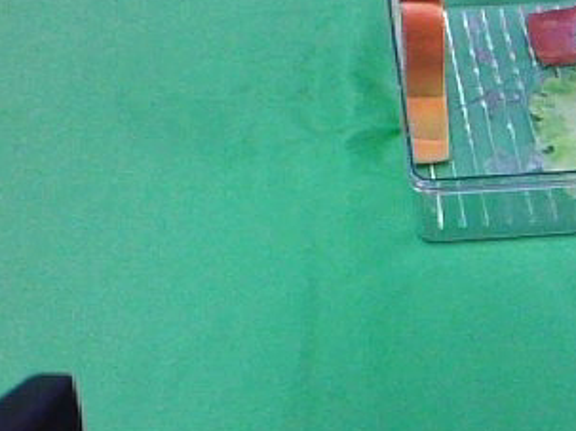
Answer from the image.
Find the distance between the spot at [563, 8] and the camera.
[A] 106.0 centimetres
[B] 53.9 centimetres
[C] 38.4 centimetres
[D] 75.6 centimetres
B
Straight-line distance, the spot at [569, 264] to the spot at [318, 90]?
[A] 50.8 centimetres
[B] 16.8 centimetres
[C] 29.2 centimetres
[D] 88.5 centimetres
B
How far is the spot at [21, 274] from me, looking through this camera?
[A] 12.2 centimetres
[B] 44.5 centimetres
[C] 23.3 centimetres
B
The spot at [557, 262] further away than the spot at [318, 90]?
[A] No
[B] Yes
A
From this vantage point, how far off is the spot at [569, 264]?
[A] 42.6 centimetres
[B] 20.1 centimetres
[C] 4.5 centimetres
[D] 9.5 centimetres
A
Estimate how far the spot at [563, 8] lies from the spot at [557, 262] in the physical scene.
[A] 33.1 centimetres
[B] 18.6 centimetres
B
